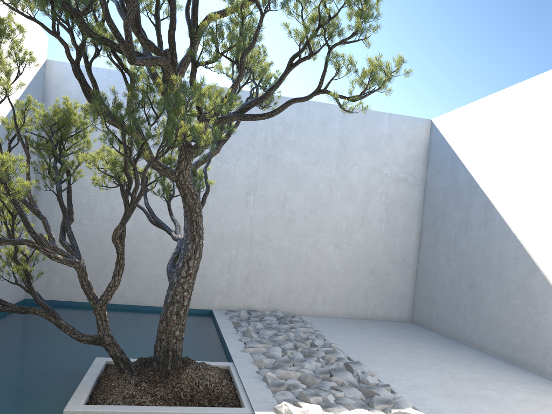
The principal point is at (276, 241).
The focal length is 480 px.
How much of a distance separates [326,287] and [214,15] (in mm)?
4427

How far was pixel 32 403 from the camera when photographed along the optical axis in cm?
262

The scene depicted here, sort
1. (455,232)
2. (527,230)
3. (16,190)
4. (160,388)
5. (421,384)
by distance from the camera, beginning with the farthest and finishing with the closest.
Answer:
(455,232) > (527,230) > (421,384) > (160,388) > (16,190)

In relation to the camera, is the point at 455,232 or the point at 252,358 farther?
the point at 455,232

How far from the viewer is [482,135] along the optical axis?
17.4 ft

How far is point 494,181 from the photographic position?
16.5ft

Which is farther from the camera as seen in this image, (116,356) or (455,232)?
(455,232)

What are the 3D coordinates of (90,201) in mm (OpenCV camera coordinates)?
(-2179, -466, 5595)

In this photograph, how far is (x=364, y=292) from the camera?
6329 mm

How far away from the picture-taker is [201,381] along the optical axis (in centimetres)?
292

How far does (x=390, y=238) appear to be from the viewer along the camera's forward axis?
6.38 meters

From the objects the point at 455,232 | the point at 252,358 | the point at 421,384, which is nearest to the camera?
the point at 421,384

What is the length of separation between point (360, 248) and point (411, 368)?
2515 millimetres

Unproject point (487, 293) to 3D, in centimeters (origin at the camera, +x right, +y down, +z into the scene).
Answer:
(221, 54, 498)

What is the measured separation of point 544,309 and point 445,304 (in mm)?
1556

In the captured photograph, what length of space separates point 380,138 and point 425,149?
0.66 meters

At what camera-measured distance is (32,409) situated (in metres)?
2.54

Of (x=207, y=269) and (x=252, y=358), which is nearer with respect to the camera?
(x=252, y=358)

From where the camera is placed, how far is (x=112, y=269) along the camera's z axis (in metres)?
5.67

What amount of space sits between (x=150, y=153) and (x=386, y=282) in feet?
14.1

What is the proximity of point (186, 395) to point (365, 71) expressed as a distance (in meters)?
1.99

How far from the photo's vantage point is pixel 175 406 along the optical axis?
2.69m

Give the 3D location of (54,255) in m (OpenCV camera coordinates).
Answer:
(-1.20, 0.07, 2.59)
